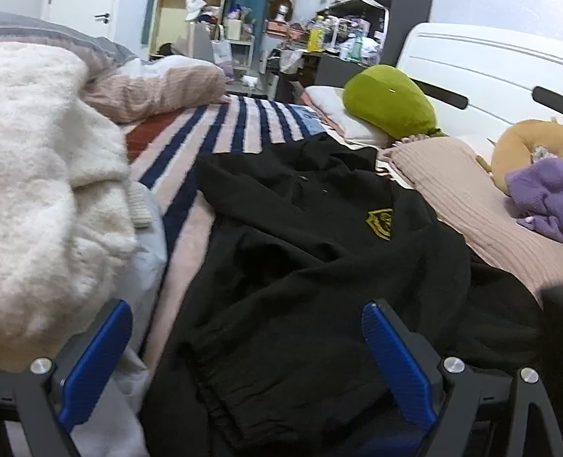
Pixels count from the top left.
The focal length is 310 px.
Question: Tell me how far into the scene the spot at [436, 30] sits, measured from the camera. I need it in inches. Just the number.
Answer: 44.3

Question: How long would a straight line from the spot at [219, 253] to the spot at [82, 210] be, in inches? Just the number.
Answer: 5.2

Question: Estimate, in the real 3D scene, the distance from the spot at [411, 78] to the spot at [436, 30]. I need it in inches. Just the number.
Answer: 12.0

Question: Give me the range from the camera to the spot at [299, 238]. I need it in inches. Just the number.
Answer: 12.8

